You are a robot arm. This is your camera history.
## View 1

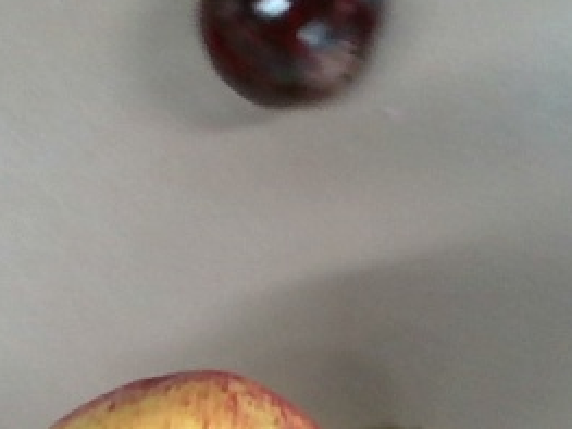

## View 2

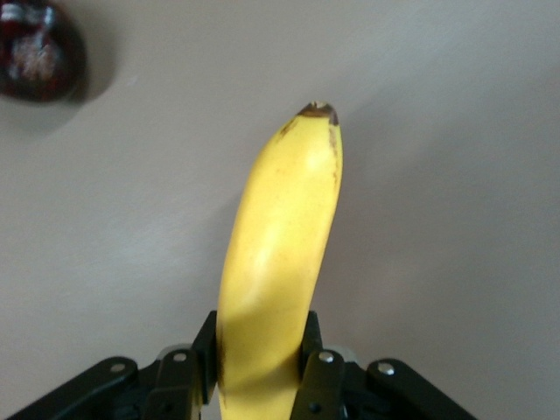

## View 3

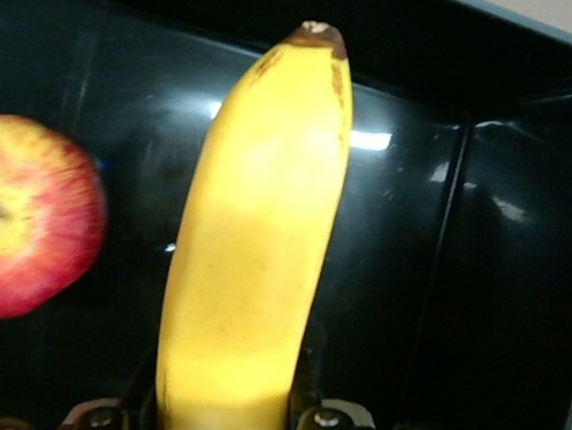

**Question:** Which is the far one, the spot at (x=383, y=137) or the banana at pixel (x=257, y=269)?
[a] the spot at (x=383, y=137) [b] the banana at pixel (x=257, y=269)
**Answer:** a

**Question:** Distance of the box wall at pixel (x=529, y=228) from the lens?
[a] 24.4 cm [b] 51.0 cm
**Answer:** a

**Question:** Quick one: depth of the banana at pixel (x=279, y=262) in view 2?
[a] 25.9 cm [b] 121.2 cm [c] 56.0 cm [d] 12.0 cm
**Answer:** d

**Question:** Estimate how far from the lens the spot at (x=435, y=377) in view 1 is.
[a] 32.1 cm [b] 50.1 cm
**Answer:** a

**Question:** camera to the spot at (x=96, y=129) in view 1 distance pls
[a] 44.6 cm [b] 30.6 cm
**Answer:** b

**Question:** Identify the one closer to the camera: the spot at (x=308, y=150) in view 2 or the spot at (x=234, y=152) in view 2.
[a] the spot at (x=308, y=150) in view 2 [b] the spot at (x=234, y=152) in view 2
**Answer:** a

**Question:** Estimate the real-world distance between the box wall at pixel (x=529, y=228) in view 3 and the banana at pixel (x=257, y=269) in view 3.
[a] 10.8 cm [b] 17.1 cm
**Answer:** b

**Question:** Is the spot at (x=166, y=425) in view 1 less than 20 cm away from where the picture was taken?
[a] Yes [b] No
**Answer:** a

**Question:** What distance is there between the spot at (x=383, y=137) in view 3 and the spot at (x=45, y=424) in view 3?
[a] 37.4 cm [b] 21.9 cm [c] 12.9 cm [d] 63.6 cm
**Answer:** b

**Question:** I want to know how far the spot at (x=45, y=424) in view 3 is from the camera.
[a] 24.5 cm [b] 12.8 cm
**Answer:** a

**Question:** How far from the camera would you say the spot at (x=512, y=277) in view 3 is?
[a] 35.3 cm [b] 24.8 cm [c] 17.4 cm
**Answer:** b

